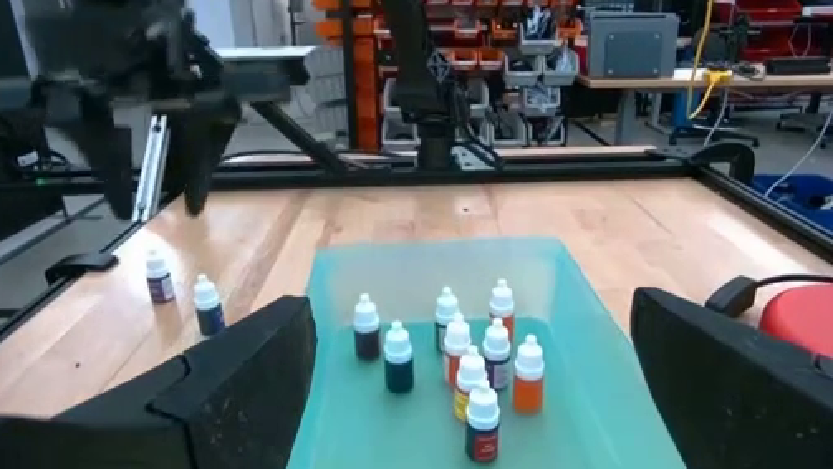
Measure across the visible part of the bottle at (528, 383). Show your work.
Physical size ≈ 5.0 cm
Edge pixels: (527, 413), (531, 335)
Apparent size = √((531 - 527)² + (413 - 335)²) = 78 px
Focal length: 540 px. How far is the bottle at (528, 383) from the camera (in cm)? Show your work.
Depth = focal length · physical size / apparent size = 540 · 5.0 / 78 = 34.6 cm
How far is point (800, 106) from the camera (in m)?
3.61
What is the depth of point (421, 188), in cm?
72.5
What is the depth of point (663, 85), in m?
2.08
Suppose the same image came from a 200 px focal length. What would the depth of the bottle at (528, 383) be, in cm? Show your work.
Depth = focal length · physical size / apparent size = 200 · 5.0 / 78 = 12.8 cm
